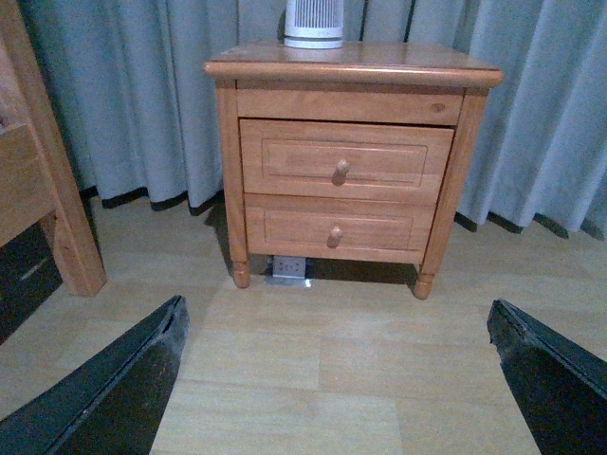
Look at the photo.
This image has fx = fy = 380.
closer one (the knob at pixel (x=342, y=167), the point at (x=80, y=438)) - The point at (x=80, y=438).
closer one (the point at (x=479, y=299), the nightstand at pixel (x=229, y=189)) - The nightstand at pixel (x=229, y=189).
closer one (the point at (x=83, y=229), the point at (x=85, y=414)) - The point at (x=85, y=414).
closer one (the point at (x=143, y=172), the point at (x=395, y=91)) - The point at (x=395, y=91).
